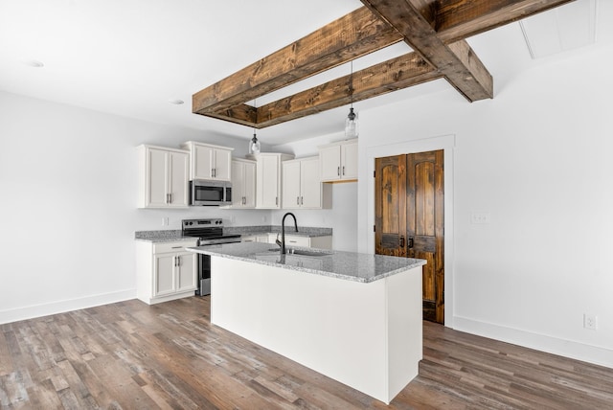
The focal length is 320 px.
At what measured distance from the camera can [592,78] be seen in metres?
2.75

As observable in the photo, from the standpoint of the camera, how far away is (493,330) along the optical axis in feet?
10.6

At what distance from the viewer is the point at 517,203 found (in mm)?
3129

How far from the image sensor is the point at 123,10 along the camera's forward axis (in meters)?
2.15

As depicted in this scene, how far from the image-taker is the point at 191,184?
498 centimetres

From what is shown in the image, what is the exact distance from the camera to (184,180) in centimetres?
494

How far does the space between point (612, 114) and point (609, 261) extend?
3.99 feet

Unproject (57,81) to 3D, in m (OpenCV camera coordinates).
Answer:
(-2.63, -1.30, 3.41)

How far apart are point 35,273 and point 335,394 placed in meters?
3.91

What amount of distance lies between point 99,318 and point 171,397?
7.25 ft

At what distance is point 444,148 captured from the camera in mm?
3574

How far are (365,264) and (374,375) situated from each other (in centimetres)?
74

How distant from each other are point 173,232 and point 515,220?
181 inches

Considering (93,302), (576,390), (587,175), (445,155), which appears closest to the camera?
(576,390)

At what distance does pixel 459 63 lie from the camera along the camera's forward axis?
7.96 ft

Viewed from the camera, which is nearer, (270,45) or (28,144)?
(270,45)

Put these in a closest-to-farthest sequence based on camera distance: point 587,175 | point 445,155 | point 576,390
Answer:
point 576,390 < point 587,175 < point 445,155

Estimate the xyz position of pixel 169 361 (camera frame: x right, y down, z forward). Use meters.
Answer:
(-1.17, 1.33, 2.73)

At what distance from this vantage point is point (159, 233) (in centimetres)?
495

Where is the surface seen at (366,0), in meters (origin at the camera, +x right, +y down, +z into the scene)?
(0.31, -1.05, 1.64)

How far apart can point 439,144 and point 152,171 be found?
12.5 feet

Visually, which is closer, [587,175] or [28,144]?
[587,175]

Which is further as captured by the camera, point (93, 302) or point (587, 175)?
point (93, 302)
